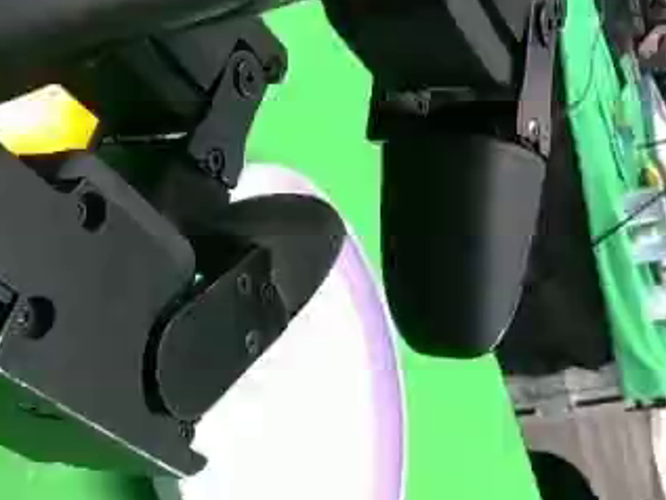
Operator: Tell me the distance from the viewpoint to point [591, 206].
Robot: 1.105 m
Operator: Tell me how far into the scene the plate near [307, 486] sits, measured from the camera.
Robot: 0.396 m
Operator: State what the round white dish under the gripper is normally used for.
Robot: Serving or holding food
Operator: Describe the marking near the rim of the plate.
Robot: A pale purple band runs along the plate's edge.
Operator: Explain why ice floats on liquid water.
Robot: Ice floats because it is less dense than liquid water.
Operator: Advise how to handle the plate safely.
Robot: Grip it gently by the rim and keep it level so it doesn't slip or tip.
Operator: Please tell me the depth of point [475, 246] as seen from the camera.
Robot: 0.141 m
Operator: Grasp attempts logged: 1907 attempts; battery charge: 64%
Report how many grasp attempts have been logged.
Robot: 1907 grasp attempts have been logged.
